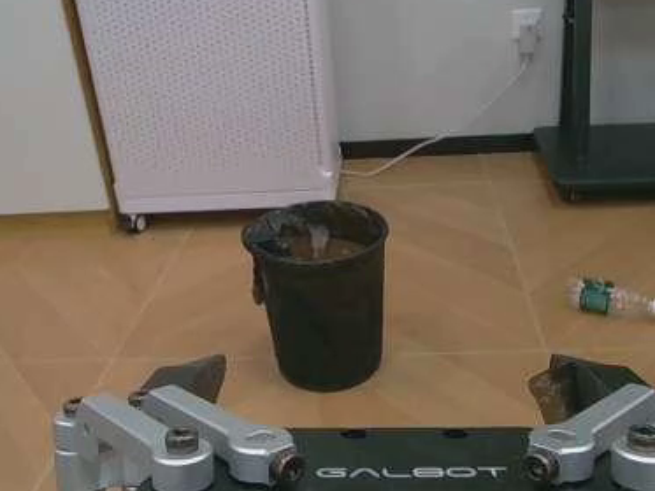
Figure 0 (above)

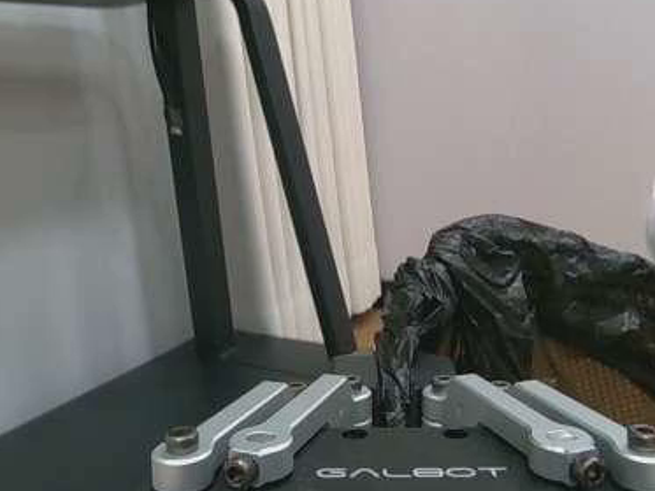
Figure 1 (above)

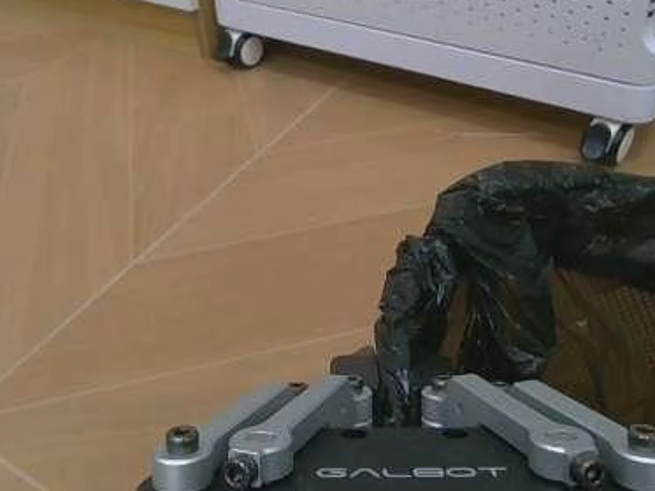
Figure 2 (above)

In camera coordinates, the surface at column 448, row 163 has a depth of 0.74m.
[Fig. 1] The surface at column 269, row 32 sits 0.80m from the camera.
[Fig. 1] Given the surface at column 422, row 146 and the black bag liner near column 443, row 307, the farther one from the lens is the surface at column 422, row 146.
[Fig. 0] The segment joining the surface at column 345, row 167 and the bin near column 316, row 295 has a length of 1.07m.
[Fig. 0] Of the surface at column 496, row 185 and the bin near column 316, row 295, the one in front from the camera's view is the bin near column 316, row 295.
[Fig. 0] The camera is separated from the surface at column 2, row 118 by 1.68m.
